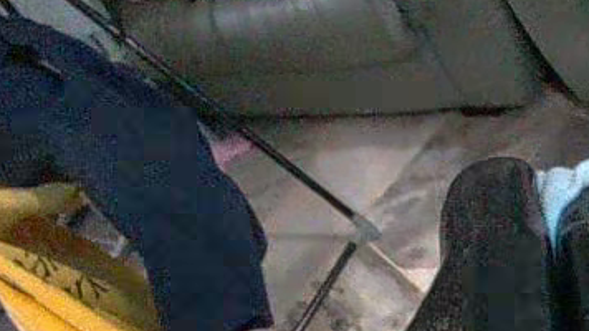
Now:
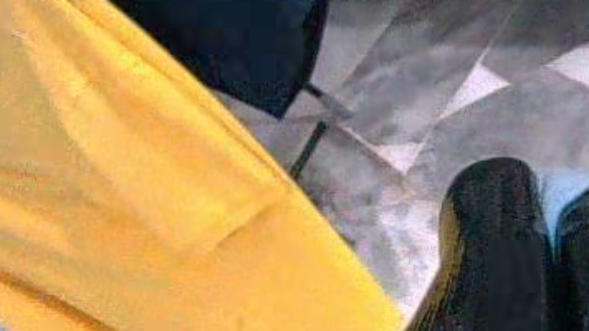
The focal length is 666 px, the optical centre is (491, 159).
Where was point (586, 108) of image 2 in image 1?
out of view
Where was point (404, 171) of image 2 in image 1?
hidden
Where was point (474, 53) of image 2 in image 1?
hidden
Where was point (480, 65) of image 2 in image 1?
hidden
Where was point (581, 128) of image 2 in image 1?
out of view
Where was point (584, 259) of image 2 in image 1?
on the gripper
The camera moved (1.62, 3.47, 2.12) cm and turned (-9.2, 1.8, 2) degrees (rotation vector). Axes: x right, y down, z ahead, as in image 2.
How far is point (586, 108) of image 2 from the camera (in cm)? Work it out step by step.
In image 1: out of view, so can't triangulate
Depth ~ 106.4 cm
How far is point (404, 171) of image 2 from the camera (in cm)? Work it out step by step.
In image 1: hidden, so can't triangulate
Depth ~ 115.7 cm
